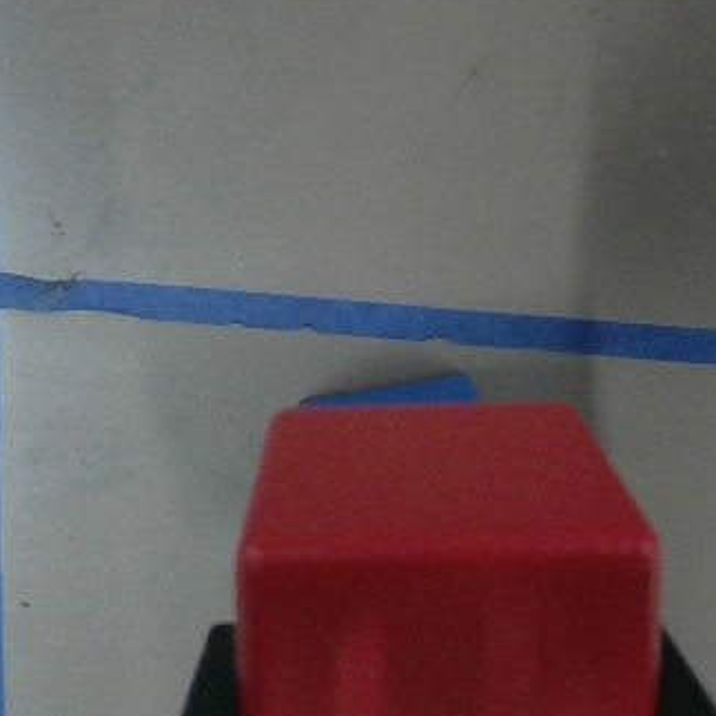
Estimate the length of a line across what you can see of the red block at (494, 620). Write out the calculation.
True size ~ 5.0 cm
Edges: (238, 620), (657, 620)
Size in pixels = 657 - 238 = 419 px
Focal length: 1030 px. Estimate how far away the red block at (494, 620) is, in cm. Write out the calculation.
Depth = focal length * true size / size in pixels = 1030 * 5.0 / 419 = 12.3 cm
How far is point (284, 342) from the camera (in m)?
0.28
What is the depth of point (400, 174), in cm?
26.1
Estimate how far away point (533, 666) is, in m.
0.12
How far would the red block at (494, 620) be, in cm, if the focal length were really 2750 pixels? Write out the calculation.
Depth = focal length * true size / size in pixels = 2750 * 5.0 / 419 = 32.8 cm
